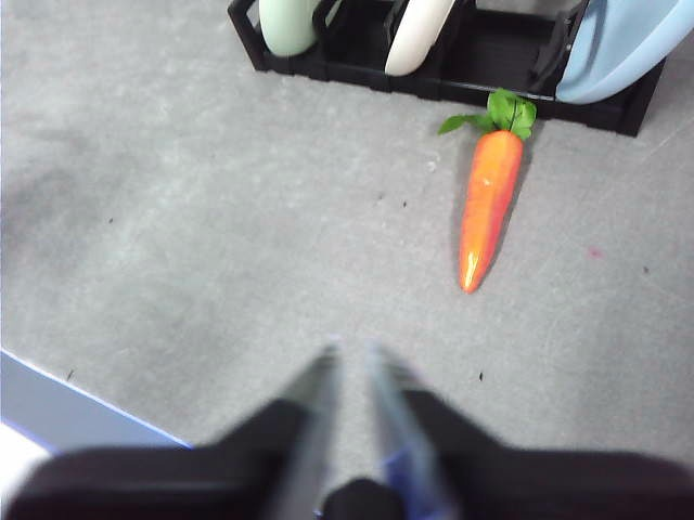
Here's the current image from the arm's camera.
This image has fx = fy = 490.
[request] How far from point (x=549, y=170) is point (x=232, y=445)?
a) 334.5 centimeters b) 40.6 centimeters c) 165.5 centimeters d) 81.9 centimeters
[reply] b
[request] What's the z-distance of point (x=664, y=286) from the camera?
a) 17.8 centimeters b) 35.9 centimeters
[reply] b
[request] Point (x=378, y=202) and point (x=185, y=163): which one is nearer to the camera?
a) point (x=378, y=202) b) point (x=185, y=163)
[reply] a
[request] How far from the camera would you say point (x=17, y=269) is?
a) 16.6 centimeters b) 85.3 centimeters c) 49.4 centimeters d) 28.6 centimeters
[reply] c
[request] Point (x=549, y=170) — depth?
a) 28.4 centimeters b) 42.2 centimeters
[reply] b
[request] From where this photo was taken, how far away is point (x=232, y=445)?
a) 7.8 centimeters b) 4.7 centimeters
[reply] a
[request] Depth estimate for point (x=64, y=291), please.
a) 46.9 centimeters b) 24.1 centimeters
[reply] a
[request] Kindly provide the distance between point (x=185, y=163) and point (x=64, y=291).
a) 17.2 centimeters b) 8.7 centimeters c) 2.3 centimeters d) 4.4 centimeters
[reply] a
